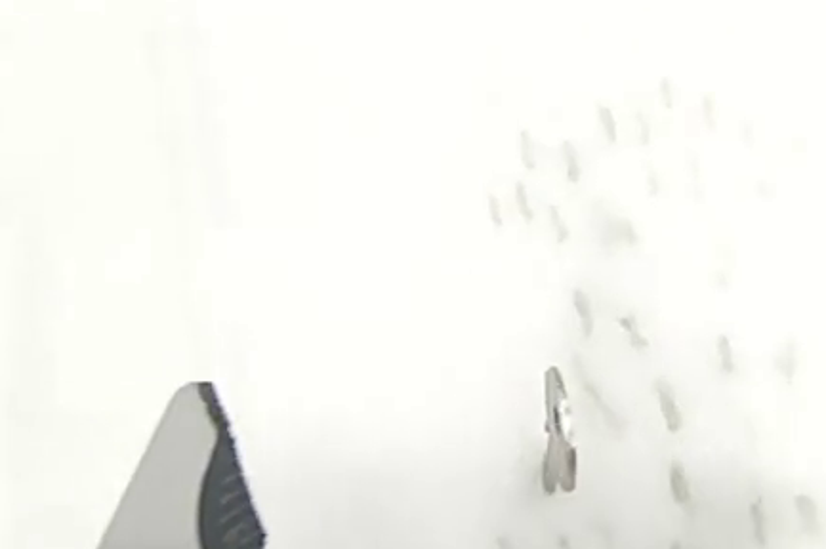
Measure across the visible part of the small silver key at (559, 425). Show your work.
Physical span: about 2.2 cm
Edge pixels: (559, 372), (559, 492)
Span in the image = 492 - 372 = 120 px
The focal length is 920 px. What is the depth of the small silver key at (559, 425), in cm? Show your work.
Depth = focal length * physical span / span in the image = 920 * 2.2 / 120 = 16.9 cm
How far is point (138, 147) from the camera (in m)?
0.175
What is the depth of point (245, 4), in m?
0.185
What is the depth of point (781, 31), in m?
0.194
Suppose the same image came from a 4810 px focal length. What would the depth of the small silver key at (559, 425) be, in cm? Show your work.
Depth = focal length * physical span / span in the image = 4810 * 2.2 / 120 = 88.2 cm
